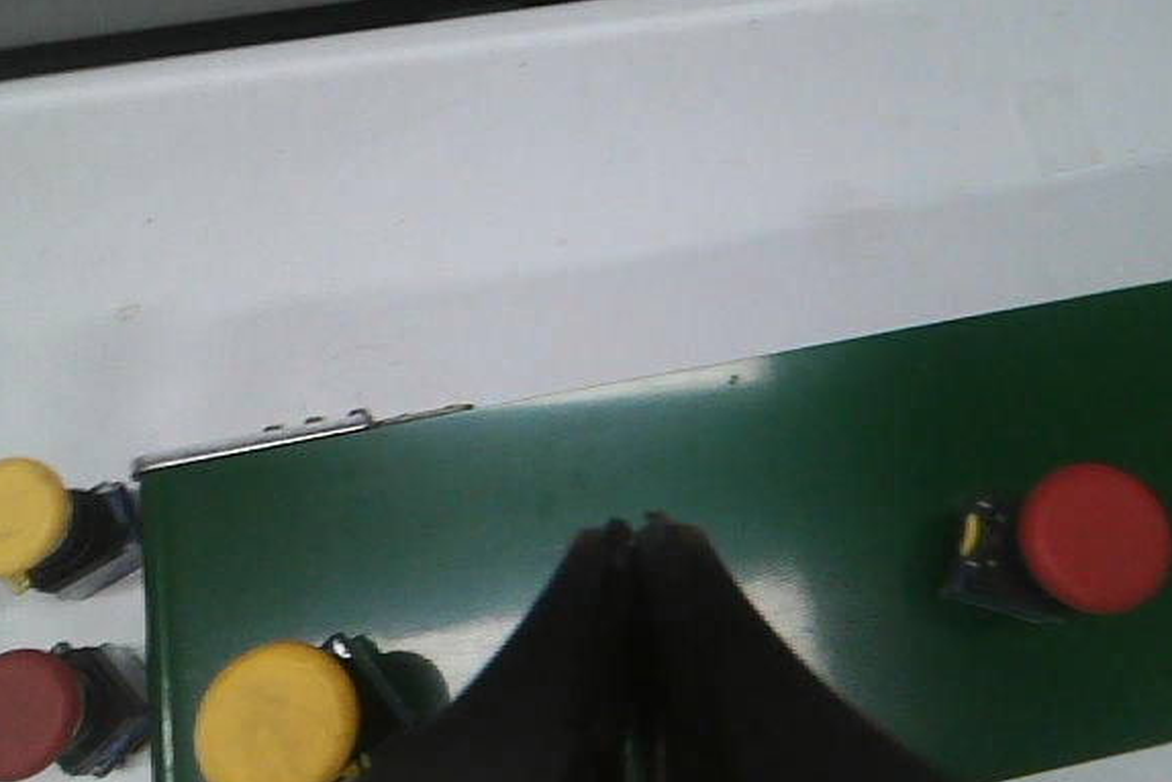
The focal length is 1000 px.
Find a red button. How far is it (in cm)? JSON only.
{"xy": [1093, 525], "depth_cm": 26.9}
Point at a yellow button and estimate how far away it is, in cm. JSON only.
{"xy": [280, 709], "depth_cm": 25.0}
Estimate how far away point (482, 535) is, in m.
0.321
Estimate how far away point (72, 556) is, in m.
0.339
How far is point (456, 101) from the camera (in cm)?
44.6
